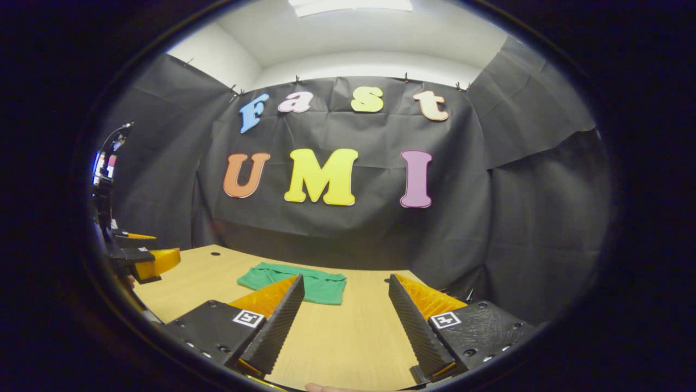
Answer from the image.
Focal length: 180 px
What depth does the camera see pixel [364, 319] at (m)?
0.381 metres
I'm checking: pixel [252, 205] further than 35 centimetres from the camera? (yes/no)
yes
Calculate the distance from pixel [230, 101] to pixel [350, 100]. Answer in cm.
100.3 centimetres
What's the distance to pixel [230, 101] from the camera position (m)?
0.923 metres
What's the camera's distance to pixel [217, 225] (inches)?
31.6 inches
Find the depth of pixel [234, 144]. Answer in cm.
90.2 centimetres
